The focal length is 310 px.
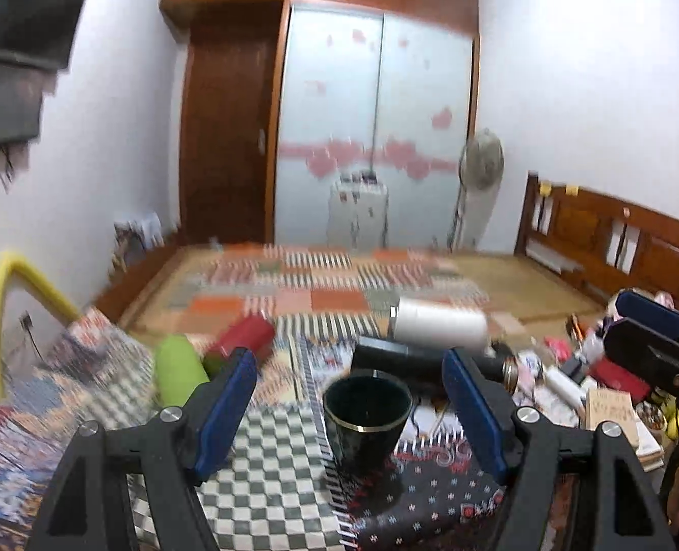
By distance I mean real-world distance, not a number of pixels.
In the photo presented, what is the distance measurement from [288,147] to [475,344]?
6.677 feet

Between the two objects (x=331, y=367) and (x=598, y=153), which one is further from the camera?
(x=598, y=153)

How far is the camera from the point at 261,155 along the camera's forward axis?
8.454ft

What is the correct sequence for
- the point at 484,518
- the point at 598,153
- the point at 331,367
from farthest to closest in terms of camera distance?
the point at 598,153 > the point at 331,367 > the point at 484,518

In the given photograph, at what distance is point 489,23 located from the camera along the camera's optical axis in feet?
5.365

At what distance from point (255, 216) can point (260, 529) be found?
9.123 feet

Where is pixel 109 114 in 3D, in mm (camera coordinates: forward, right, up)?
(1302, -1381, 945)

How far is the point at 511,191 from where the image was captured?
5.864 ft

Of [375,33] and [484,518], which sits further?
[375,33]

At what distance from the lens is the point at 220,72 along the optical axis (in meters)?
2.229

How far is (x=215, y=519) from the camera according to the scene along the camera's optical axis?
189 mm

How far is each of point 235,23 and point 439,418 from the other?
3.048 m

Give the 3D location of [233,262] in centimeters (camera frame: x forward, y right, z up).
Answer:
(127.7, -44.9, 5.6)

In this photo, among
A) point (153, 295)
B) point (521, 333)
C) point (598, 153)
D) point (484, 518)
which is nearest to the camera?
point (484, 518)

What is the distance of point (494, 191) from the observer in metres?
1.961

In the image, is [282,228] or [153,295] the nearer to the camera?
[153,295]

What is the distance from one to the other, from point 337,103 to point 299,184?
0.649 metres

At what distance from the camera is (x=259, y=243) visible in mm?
2855

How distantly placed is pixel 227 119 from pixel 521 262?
256.9 cm

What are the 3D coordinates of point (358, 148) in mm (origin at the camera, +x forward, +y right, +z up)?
(2132, 133, 913)

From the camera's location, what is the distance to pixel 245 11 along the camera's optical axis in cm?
174.5

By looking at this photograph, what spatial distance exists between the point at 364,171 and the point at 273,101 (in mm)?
834

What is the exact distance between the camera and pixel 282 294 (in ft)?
3.382
